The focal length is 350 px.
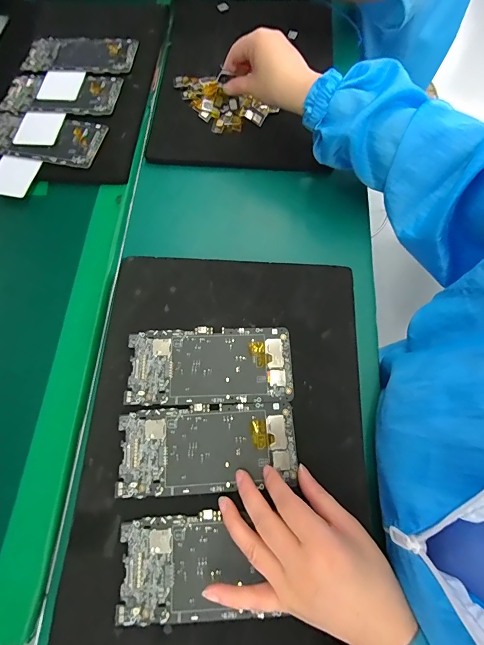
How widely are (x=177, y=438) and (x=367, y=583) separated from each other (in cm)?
17.7

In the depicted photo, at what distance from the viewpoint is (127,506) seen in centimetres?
29.4

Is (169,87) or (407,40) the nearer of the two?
(169,87)

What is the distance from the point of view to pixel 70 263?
1.402 feet

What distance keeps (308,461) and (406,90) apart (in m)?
0.374

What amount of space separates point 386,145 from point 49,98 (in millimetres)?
439

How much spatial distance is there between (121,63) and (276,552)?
0.607m

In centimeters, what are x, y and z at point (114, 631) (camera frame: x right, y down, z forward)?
(-9.7, 23.5, 26.6)

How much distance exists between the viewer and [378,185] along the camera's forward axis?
0.386m

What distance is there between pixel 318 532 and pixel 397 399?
0.396 feet

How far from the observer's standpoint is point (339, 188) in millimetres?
435

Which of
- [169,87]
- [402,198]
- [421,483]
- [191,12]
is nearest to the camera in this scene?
[421,483]

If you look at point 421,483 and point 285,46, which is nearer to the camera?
point 421,483

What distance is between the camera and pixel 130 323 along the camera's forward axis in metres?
0.351

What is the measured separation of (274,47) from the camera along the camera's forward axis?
14.98 inches

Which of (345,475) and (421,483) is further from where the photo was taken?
(345,475)

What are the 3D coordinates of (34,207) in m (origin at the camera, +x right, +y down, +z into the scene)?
(-0.257, -0.143, 0.433)

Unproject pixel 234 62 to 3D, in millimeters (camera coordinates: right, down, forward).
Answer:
(-8, -306, 411)

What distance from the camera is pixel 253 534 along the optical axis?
263 millimetres

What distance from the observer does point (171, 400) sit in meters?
0.324

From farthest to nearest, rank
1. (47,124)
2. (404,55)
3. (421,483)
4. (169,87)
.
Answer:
(404,55), (169,87), (47,124), (421,483)

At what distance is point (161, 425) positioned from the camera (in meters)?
0.316

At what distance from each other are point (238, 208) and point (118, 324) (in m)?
0.220
